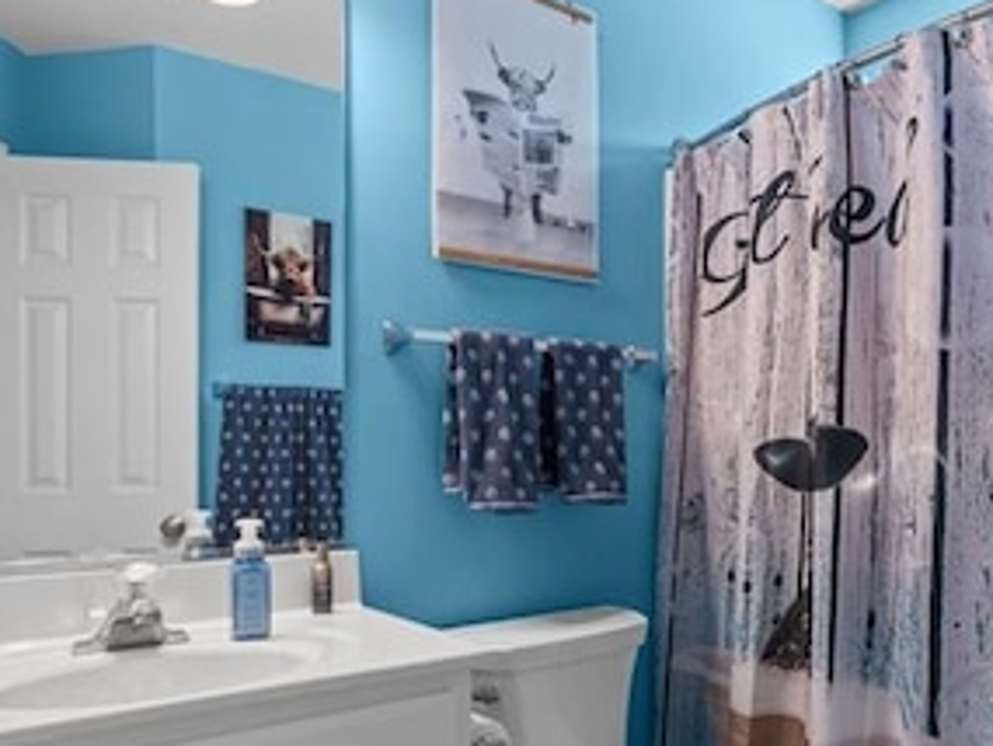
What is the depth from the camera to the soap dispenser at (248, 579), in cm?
143.1
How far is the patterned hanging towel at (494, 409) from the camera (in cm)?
177.6
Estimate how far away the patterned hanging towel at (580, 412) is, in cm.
190.3
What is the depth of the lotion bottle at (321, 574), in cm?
158.6
